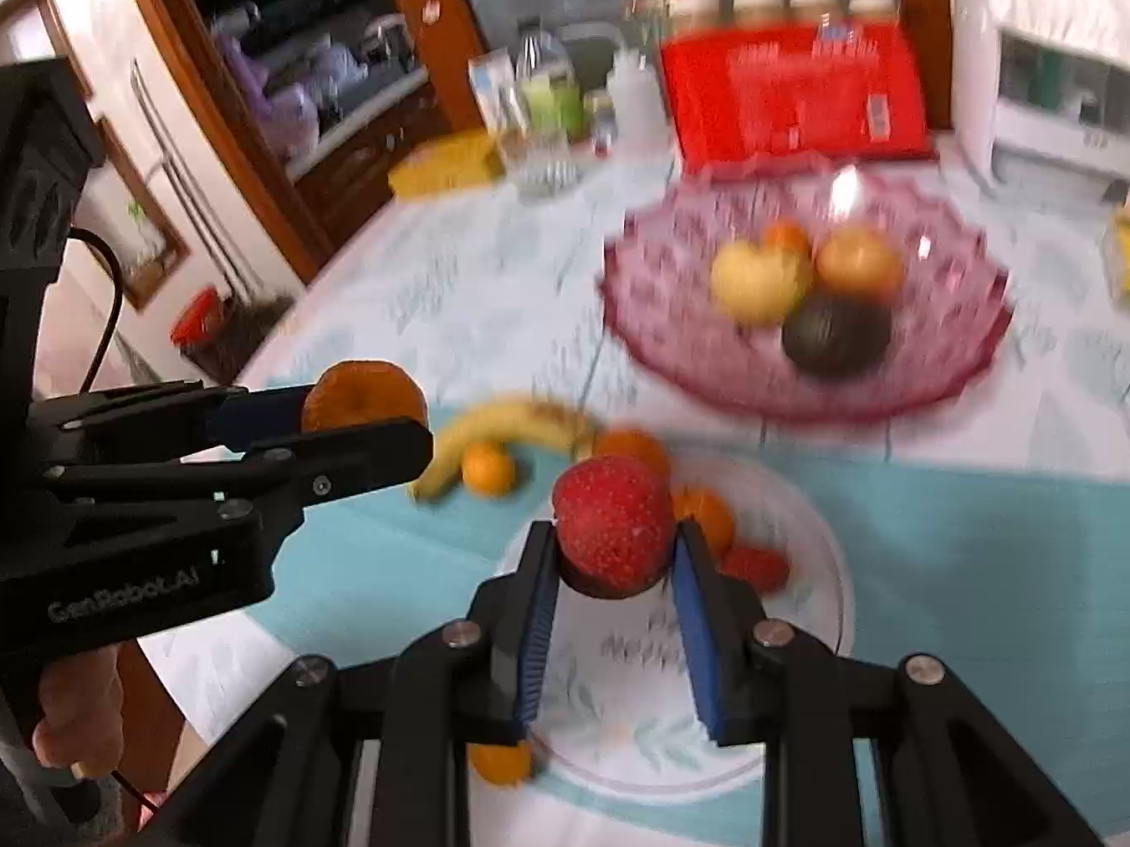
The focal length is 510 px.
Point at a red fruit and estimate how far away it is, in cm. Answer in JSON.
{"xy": [613, 526], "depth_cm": 10.5}
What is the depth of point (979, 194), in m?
0.407
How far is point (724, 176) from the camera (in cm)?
38.8
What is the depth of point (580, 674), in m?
0.245
